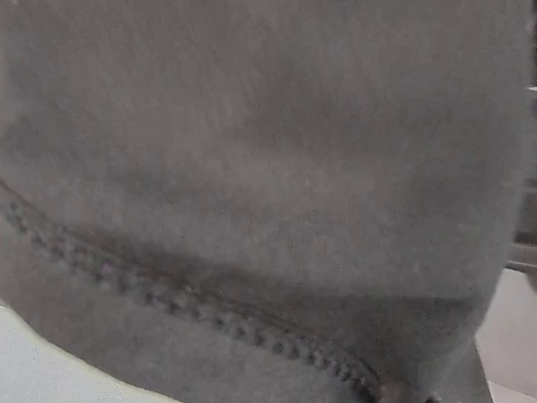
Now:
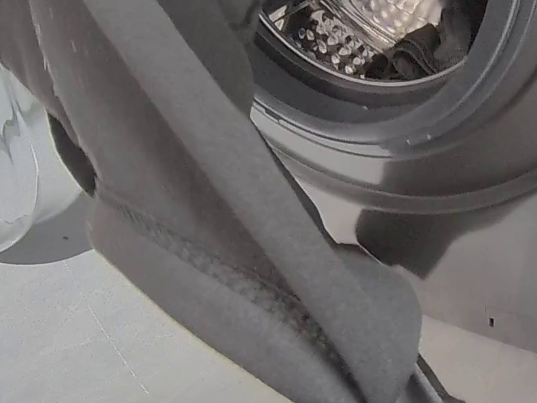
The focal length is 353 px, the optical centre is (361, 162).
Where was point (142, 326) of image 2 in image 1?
[114, 397]
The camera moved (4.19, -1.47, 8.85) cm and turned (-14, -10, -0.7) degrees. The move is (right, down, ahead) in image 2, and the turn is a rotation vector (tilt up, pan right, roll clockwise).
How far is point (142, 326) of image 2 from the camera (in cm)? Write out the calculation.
In image 1: (114, 397)
Lens distortion: too large to triangulate
Estimated depth ≈ 50.4 cm
